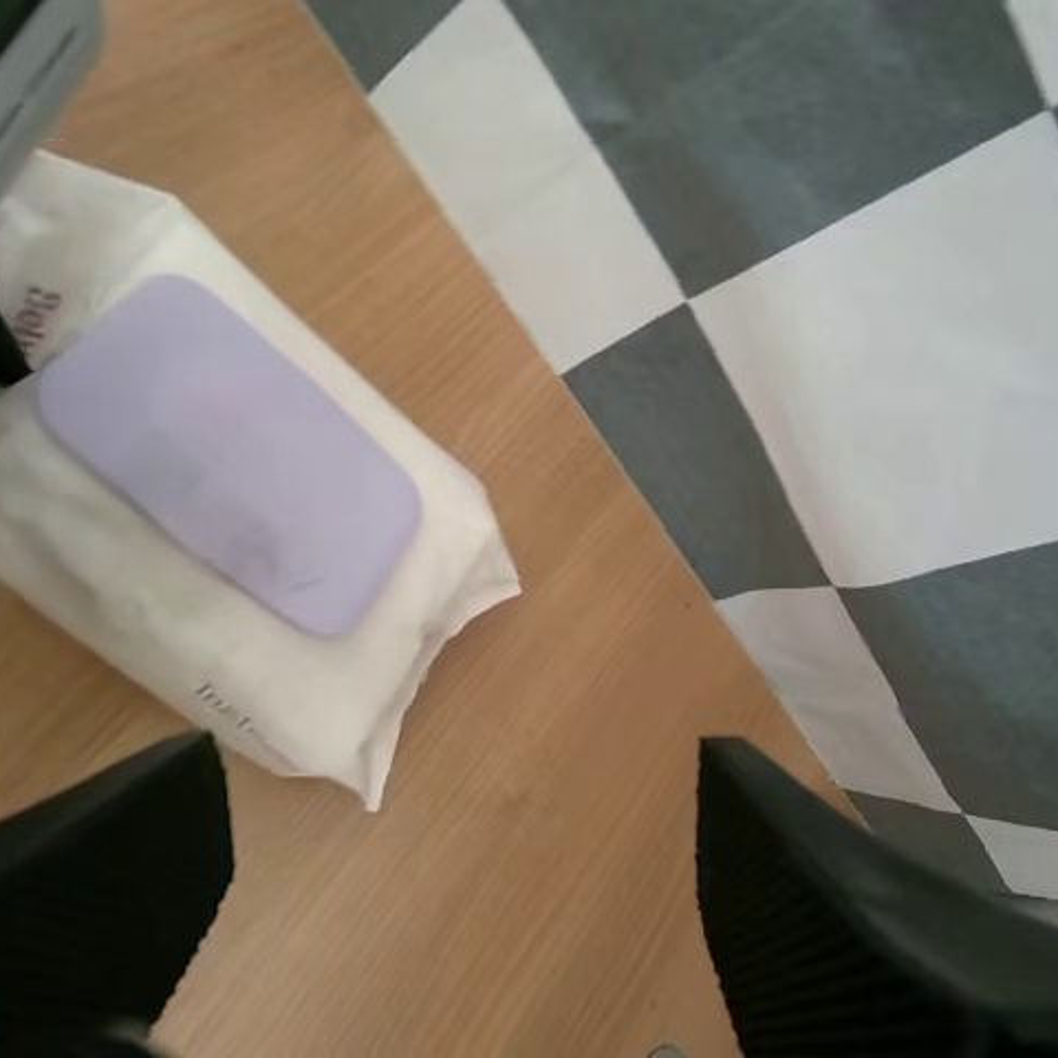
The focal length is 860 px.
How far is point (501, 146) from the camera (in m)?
0.383
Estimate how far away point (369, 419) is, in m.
0.289
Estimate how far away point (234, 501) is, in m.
0.246
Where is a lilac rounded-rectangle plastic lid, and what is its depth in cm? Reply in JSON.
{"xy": [173, 397], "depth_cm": 24.0}
